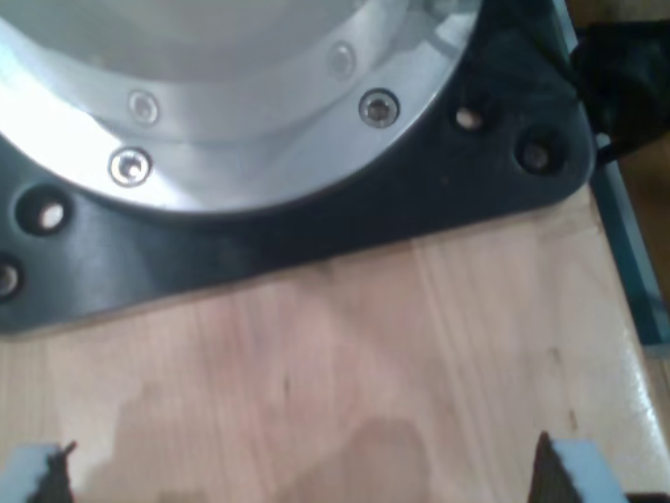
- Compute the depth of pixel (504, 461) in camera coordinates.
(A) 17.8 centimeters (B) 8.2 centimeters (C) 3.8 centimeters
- A
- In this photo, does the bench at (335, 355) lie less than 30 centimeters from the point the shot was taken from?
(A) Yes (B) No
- A
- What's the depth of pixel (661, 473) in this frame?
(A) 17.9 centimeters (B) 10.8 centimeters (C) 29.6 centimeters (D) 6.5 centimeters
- A
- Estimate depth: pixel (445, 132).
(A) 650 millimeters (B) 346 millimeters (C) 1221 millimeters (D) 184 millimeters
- D
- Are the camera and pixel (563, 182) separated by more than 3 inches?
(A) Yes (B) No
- A
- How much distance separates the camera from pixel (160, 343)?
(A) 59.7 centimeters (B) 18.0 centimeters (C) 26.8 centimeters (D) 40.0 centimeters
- B
